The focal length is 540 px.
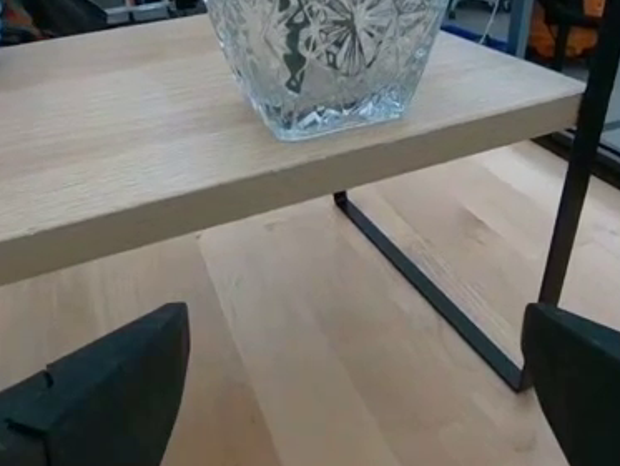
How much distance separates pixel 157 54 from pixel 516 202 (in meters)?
0.28

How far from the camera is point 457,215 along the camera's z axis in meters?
0.39

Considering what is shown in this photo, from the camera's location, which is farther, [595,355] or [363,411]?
[363,411]

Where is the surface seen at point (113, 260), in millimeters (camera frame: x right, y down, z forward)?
(-136, 19, 370)

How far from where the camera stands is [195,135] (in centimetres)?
16.5

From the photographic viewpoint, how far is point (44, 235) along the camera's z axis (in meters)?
0.13

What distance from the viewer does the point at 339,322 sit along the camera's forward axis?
1.008 feet

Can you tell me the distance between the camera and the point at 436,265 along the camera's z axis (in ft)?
1.13

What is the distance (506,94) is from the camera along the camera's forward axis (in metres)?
0.17

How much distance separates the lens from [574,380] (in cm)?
9.0

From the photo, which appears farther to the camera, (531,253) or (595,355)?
(531,253)

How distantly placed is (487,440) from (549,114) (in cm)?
14.5

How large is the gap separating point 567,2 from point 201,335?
126.00 inches

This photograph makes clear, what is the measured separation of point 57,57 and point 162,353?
0.21 meters

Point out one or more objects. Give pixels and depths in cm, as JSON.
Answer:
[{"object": "shelf", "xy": [19, 148], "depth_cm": 16.6}]

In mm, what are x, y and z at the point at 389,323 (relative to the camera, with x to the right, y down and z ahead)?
(45, 51, 304)

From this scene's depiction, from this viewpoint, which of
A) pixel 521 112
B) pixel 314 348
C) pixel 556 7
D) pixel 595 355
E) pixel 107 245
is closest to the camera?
pixel 595 355

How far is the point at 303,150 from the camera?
151 mm
